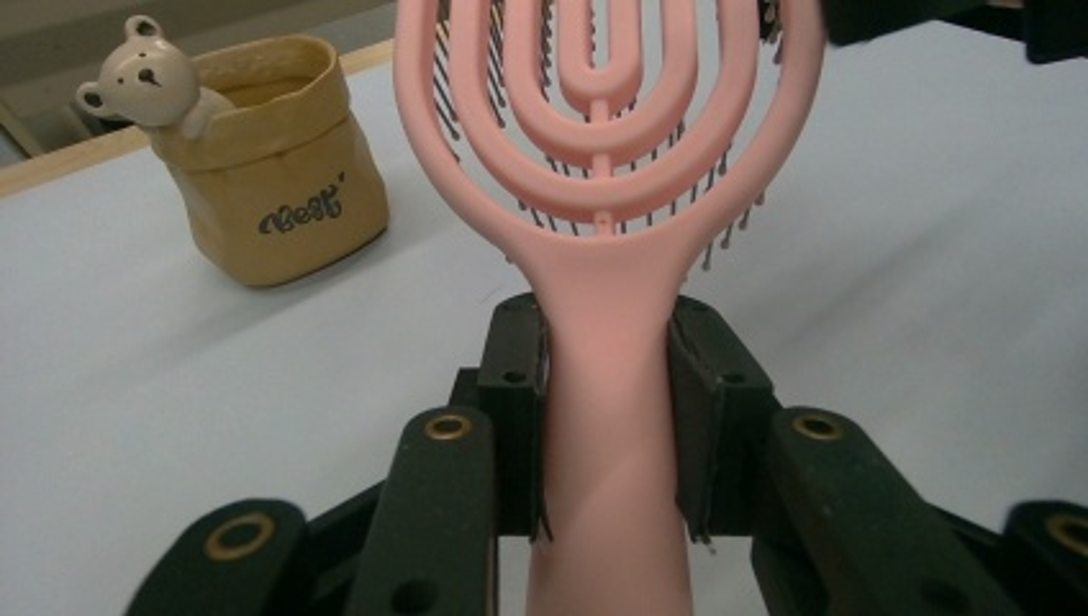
A rope from the camera is just long enough to reach the tan cup. Would it reach the pink hairbrush too?
yes
Turn the picture upside down. Is the pink hairbrush now to the left or right of the tan cup?
left
Cropping steadily from the right border, which object starts losing pixels first: the tan cup or the pink hairbrush?
the pink hairbrush
For an observer way out past the pink hairbrush and the tan cup, facing the camera, which would be the background object, the pink hairbrush or the tan cup?
the pink hairbrush
